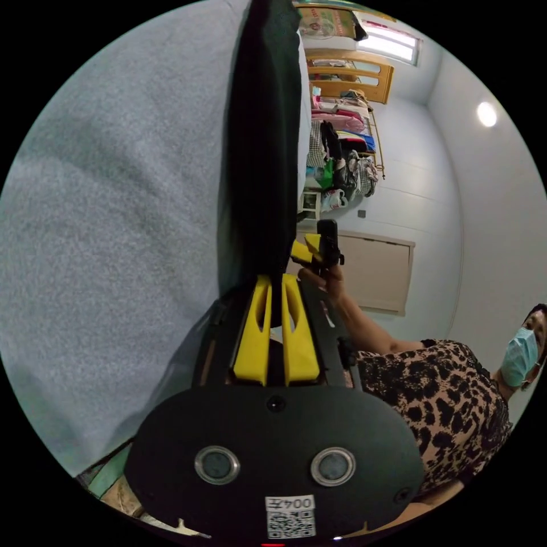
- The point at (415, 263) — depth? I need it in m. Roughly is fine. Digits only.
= 1.9
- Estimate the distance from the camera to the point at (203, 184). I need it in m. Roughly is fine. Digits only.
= 0.1
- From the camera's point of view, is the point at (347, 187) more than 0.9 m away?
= Yes.
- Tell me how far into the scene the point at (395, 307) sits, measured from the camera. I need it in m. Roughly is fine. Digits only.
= 2.0
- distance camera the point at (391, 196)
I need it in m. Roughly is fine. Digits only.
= 1.9
